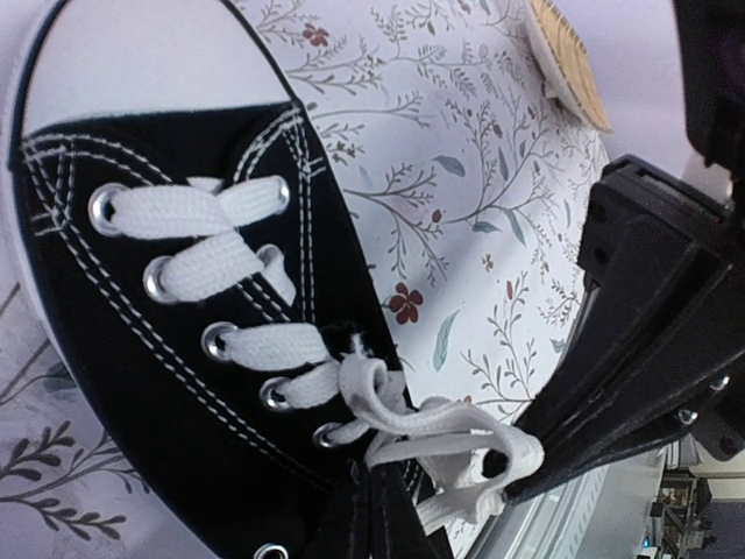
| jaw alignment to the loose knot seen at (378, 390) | 0.2 cm right; 2.8 cm up |
